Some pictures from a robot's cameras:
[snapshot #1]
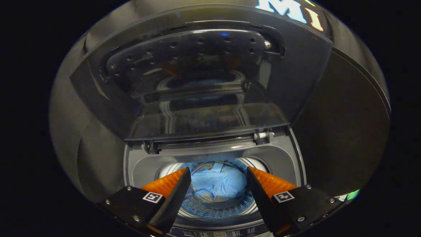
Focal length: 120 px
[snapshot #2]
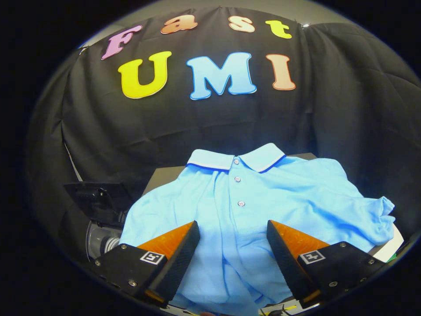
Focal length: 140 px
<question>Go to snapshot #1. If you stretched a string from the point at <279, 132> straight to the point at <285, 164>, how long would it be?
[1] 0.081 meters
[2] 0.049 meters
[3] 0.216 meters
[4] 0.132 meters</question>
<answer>[1]</answer>
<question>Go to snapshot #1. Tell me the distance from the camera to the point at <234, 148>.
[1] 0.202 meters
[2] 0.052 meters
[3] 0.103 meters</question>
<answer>[1]</answer>
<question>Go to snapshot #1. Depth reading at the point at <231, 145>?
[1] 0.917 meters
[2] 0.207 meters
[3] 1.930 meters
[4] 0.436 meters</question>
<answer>[2]</answer>
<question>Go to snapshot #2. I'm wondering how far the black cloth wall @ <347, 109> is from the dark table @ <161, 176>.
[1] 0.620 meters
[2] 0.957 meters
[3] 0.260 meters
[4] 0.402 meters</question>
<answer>[2]</answer>
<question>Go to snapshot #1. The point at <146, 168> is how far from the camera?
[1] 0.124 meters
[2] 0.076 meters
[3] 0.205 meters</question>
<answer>[3]</answer>
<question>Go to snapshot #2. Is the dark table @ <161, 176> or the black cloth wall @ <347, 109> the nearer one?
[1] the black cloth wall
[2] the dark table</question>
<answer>[2]</answer>
